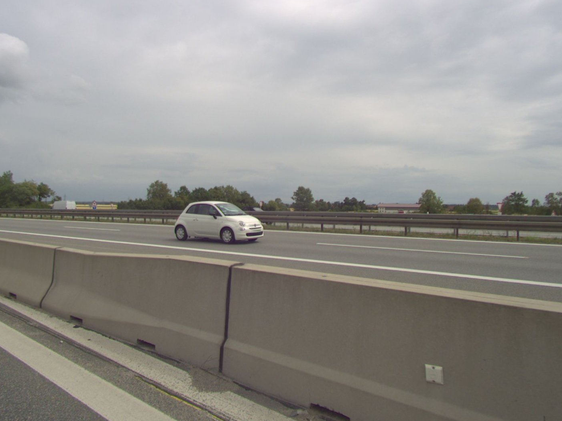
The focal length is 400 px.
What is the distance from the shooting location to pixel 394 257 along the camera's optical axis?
10.9 meters

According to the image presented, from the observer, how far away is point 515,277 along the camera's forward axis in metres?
8.08

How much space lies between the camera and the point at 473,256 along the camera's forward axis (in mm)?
11137

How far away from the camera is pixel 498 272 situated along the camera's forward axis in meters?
8.67

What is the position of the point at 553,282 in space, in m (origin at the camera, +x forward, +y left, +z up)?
(7.66, -4.81, -1.23)

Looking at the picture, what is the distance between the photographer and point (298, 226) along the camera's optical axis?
23702mm

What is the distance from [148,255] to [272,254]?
353 centimetres

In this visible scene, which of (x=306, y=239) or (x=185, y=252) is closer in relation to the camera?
(x=185, y=252)

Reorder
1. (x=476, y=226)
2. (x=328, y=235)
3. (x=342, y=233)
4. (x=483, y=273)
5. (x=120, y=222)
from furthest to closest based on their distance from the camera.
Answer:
1. (x=120, y=222)
2. (x=342, y=233)
3. (x=328, y=235)
4. (x=476, y=226)
5. (x=483, y=273)

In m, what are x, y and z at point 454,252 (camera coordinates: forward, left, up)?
(12.02, -4.92, -1.16)

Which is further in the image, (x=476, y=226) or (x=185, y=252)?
(x=476, y=226)

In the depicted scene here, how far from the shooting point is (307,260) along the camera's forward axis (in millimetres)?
10393

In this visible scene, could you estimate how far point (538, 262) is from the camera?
32.6 ft

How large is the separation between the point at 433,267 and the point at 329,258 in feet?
8.33

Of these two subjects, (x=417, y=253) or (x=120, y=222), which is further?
(x=120, y=222)

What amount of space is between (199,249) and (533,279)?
8615 millimetres

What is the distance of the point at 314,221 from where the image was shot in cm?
1988

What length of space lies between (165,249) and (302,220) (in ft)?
29.7

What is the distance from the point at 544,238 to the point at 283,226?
12395 mm

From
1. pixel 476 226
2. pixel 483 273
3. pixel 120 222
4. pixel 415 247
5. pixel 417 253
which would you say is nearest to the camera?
pixel 483 273

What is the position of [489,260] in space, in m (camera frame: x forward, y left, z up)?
(10.48, -5.12, -1.18)

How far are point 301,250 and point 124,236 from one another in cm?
964

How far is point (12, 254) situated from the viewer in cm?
634
